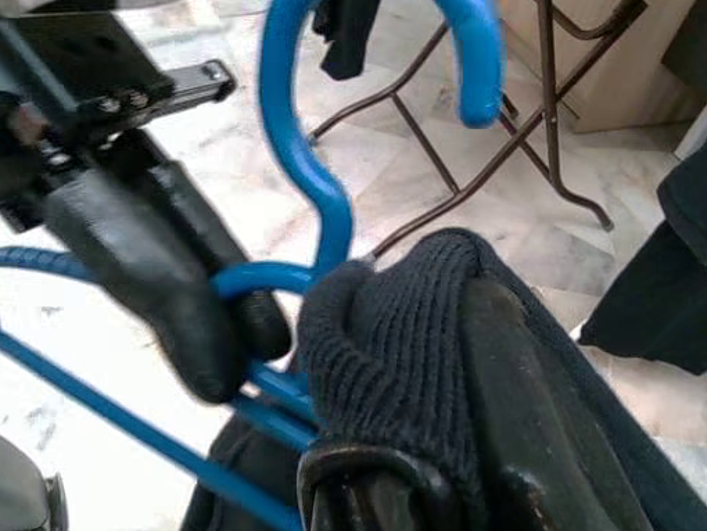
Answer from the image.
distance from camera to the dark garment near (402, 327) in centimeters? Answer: About 6.8 centimetres.
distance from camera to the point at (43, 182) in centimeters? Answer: About 15.7 centimetres.
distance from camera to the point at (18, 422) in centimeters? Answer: About 87.5 centimetres.
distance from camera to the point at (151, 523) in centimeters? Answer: About 79.2 centimetres.
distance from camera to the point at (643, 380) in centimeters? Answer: About 99.9 centimetres.
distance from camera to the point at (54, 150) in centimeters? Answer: About 15.6 centimetres.
